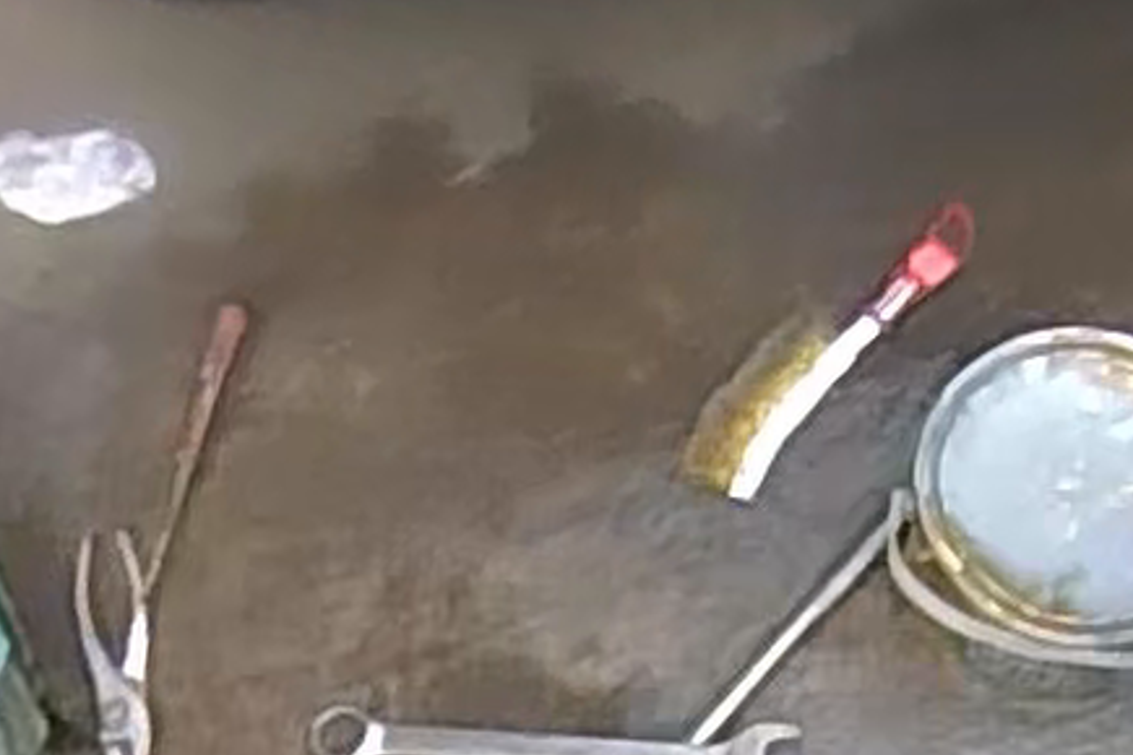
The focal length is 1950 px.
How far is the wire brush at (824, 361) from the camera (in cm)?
119.9
